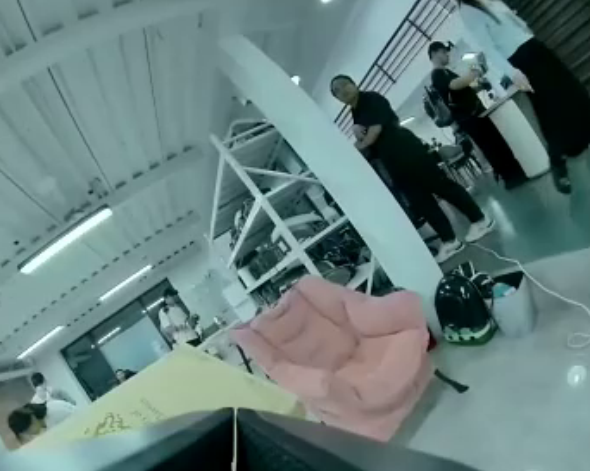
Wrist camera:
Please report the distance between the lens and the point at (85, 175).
~2.18 meters.
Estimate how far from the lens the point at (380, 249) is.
~1.80 meters.
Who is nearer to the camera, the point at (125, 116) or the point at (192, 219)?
The point at (125, 116).
